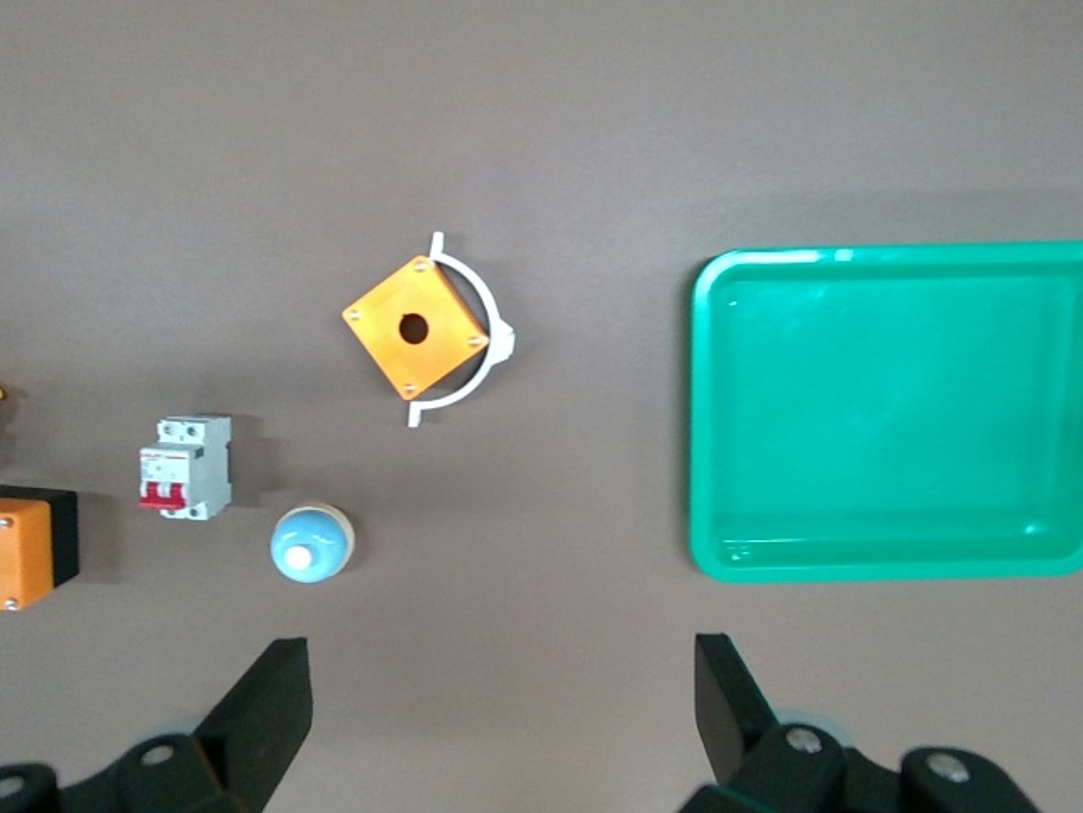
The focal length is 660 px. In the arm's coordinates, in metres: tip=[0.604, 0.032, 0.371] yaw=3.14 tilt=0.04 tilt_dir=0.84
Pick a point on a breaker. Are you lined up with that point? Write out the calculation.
Breaker: at (186, 466)
Going straight down, the gripper lands at: (540, 414)
Gap right in the image ≈ -0.259 m
Gap up in the image ≈ -0.024 m
Image right, in the arm's axes = (cos(yaw), sin(yaw)) = (cos(3.14), sin(3.14)) = (-1.000, 0.002)
Image up, in the arm's axes = (-sin(yaw), cos(yaw)) = (-0.002, -1.000)
Move = gap right × image right + gap up × image up = -0.259 × (-1.000, 0.002) + (-0.024) × (-0.002, -1.000) = (0.259, 0.023) m
New position = tip + move = (0.604, 0.032) + (0.259, 0.023) = (0.863, 0.055) m
Distance to move = √(0.259² + 0.023²) = 0.260 m
Lined up (within 0.02 m)? 0.260 ≥ 0.02, so no
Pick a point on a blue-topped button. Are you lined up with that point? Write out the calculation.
Blue-topped button: at (313, 534)
Going straight down, the gripper lands at: (540, 414)
Gap right in the image ≈ -0.182 m
Gap up in the image ≈ -0.088 m
Image right, in the arm's axes = (cos(yaw), sin(yaw)) = (cos(3.14), sin(3.14)) = (-1.000, 0.002)
Image up, in the arm's axes = (-sin(yaw), cos(yaw)) = (-0.002, -1.000)
Move = gap right × image right + gap up × image up = -0.182 × (-1.000, 0.002) + (-0.088) × (-0.002, -1.000) = (0.182, 0.088) m
New position = tip + move = (0.604, 0.032) + (0.182, 0.088) = (0.786, 0.120) m
Distance to move = √(0.182² + 0.088²) = 0.202 m
Lined up (within 0.02 m)? 0.202 ≥ 0.02, so no
